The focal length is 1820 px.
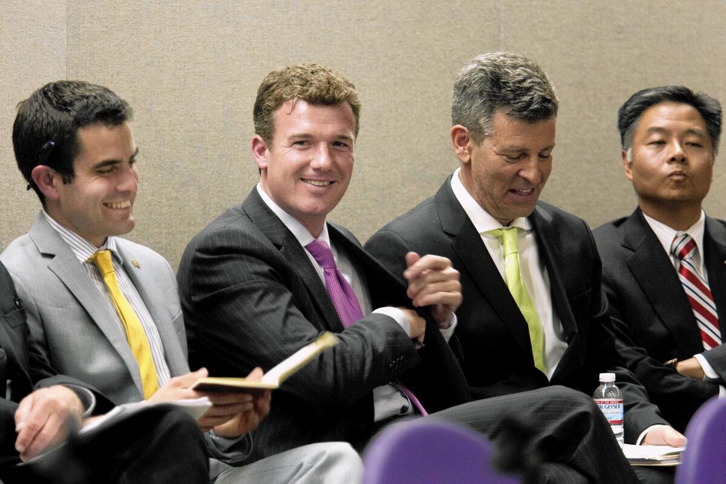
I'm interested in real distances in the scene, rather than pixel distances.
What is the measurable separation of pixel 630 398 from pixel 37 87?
2.36 metres

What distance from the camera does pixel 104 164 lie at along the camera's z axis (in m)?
4.95

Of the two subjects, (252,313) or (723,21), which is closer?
(252,313)

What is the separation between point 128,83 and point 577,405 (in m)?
2.76

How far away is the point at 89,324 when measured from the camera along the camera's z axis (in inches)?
182

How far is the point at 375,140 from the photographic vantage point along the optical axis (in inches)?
306

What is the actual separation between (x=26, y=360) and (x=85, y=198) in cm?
73

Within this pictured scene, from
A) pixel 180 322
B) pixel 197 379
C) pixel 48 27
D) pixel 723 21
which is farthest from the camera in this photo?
pixel 723 21

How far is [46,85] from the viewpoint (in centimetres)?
500

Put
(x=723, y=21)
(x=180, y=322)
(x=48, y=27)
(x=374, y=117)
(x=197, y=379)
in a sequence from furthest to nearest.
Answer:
(x=723, y=21)
(x=374, y=117)
(x=48, y=27)
(x=180, y=322)
(x=197, y=379)

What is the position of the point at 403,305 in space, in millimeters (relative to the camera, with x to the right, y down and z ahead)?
(120, 189, 5445)

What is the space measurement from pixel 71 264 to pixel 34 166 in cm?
37

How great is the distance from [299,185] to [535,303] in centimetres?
124

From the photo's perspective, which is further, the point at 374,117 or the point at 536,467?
the point at 374,117

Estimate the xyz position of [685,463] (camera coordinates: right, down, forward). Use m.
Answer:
(0.60, 0.41, 3.37)

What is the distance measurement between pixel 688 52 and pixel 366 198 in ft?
7.42

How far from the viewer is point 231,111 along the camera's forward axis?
7.16 m

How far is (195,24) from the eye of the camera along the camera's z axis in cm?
704

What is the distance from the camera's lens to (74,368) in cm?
452

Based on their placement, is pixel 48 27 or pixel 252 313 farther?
pixel 48 27

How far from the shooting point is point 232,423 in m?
4.54

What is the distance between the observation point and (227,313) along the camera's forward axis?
487 cm

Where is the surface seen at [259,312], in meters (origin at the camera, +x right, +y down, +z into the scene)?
(-0.27, 0.18, 4.78)
